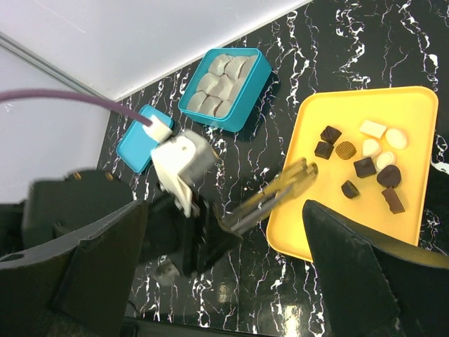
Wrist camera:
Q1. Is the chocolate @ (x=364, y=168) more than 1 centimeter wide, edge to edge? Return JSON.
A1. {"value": true}

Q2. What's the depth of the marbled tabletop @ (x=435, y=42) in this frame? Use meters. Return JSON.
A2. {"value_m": 0.450}

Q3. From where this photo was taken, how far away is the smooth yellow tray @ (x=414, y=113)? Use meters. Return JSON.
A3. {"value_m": 0.425}

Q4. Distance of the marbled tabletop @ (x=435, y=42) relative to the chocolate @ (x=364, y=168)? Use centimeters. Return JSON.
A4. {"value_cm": 24.8}

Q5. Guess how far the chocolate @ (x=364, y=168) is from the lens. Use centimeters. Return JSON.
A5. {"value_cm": 42.3}

